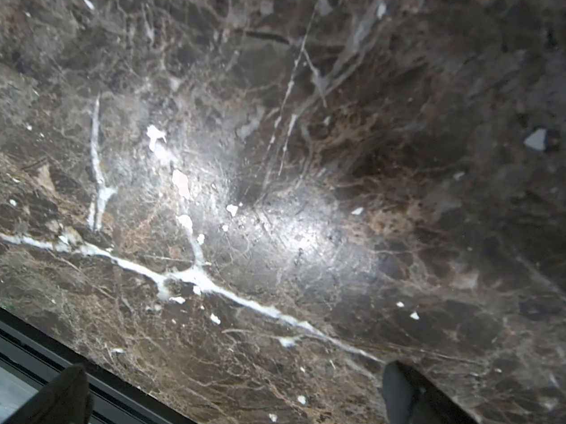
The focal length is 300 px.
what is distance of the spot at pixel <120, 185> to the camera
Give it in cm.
~14.9 centimeters.
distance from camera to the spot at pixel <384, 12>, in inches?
~4.3 inches.
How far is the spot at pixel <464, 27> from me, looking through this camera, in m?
~0.108 meters.
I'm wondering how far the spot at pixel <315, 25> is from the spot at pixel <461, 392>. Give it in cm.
~17.0 centimeters.
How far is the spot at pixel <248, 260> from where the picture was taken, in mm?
~154 millimeters.
